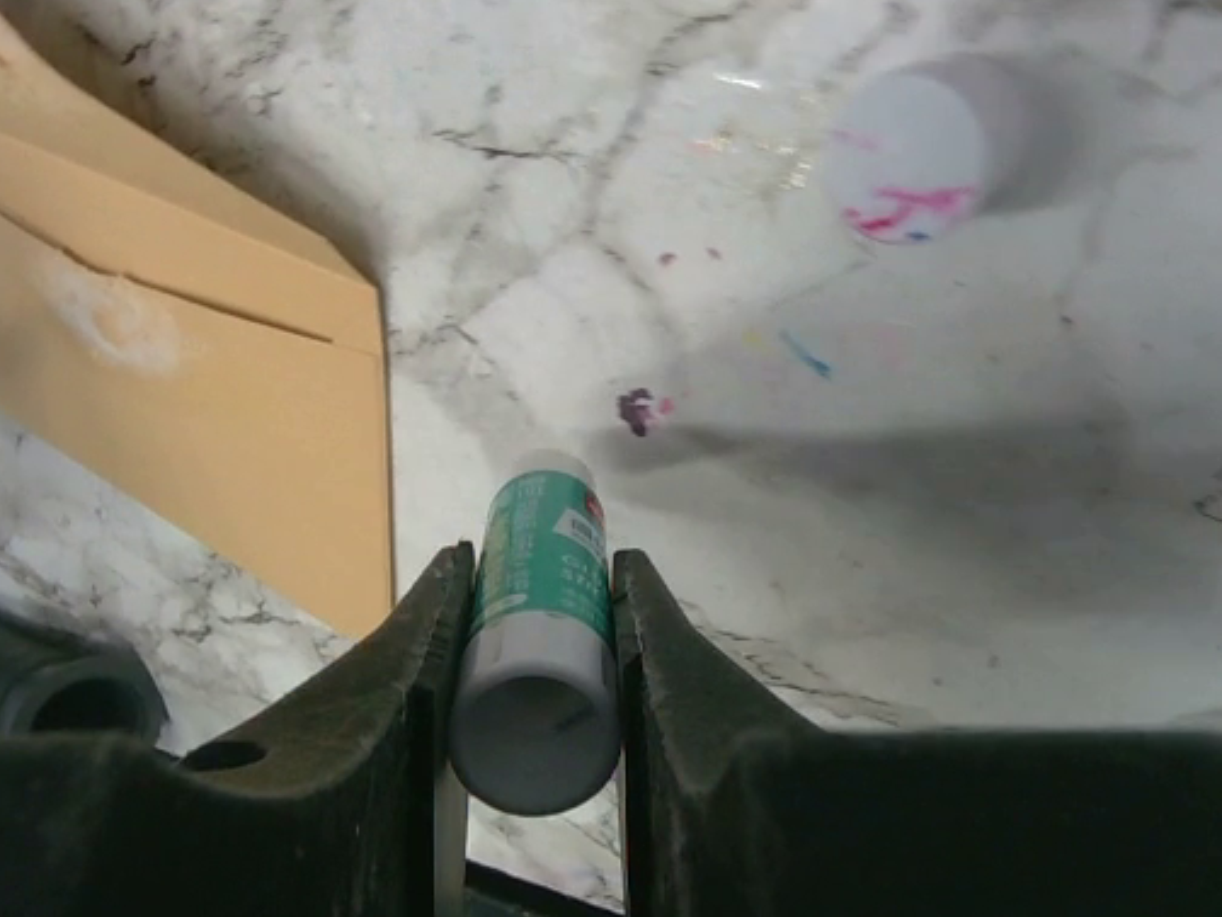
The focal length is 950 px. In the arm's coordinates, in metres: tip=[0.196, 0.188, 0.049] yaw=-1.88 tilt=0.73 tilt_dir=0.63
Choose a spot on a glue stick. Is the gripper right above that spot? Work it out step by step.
Glue stick: pixel (534, 712)
Spot straight below the gripper: (679, 477)
Offset right in the picture ≈ 0.024 m (as if seen from straight overhead; perspective puts the point's pixel left of the landing spot)
Offset up in the picture ≈ 0.010 m (as if seen from straight overhead; perspective puts the point's pixel below the landing spot)
Picture right, in the arm's axes = (cos(yaw), sin(yaw)) = (cos(-1.88), sin(-1.88)) = (-0.304, -0.953)
Picture up, in the arm's axes = (-sin(yaw), cos(yaw)) = (0.953, -0.304)
Move = offset right × picture right + offset up × picture up = 0.024 × (-0.304, -0.953) + 0.010 × (0.953, -0.304) = (0.002, -0.026) m
New position = tip + move = (0.196, 0.188) + (0.002, -0.026) = (0.198, 0.162) m
Length of the move = √(0.002² + (-0.026)²) = 0.026 m
Lined up (within 0.02 m)? 0.026 ≥ 0.02, so no
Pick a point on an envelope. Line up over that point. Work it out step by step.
Envelope: pixel (158, 323)
Spot straight below the gripper: (679, 477)
Offset right in the picture ≈ -0.156 m
Offset up in the picture ≈ 0.003 m
Picture right, in the arm's axes = (cos(yaw), sin(yaw)) = (cos(-1.88), sin(-1.88)) = (-0.304, -0.953)
Picture up, in the arm's axes = (-sin(yaw), cos(yaw)) = (0.953, -0.304)
Move = offset right × picture right + offset up × picture up = -0.156 × (-0.304, -0.953) + 0.003 × (0.953, -0.304) = (0.050, 0.148) m
New position = tip + move = (0.196, 0.188) + (0.050, 0.148) = (0.246, 0.336) m
Length of the move = √(0.050² + 0.148²) = 0.156 m
Lined up already (within 0.02 m)? 0.156 ≥ 0.02, so no
